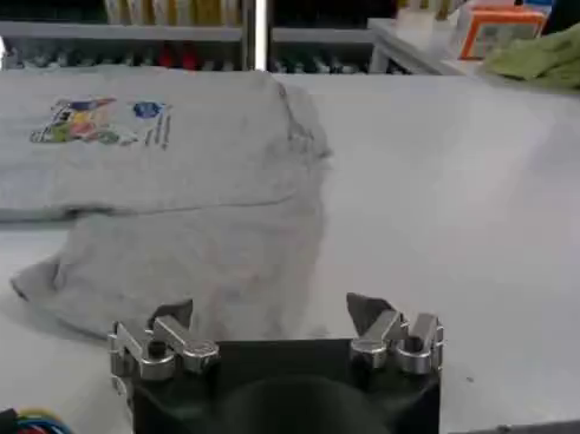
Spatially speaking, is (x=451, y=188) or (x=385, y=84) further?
(x=385, y=84)

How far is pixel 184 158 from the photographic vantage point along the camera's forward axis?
39.5 centimetres

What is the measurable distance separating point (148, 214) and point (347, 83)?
0.443 metres

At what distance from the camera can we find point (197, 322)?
235 millimetres

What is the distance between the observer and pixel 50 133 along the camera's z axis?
418 mm

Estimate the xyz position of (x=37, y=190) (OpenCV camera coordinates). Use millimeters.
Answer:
(-221, -23, 326)

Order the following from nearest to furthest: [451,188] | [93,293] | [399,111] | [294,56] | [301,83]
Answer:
[93,293]
[451,188]
[399,111]
[301,83]
[294,56]

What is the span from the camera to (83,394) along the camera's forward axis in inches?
7.72

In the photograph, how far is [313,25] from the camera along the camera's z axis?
1.321 m

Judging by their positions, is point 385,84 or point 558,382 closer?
point 558,382

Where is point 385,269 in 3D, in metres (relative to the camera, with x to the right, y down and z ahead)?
(0.069, 0.039, 0.291)

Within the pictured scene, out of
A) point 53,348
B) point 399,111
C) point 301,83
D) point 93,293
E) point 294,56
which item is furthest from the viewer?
point 294,56

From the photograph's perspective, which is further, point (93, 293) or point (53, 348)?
point (93, 293)

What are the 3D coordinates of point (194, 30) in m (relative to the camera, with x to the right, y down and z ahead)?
(-0.309, -0.601, 1.243)

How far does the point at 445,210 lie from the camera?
0.359 meters

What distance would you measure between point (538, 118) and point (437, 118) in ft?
0.498

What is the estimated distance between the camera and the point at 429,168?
0.423 metres

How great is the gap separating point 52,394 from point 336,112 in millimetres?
453

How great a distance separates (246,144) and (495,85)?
500 millimetres

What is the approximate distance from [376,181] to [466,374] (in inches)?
8.25

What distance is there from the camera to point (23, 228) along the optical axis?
0.968 ft

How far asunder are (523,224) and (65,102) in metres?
0.541

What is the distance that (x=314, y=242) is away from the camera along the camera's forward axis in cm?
30.8
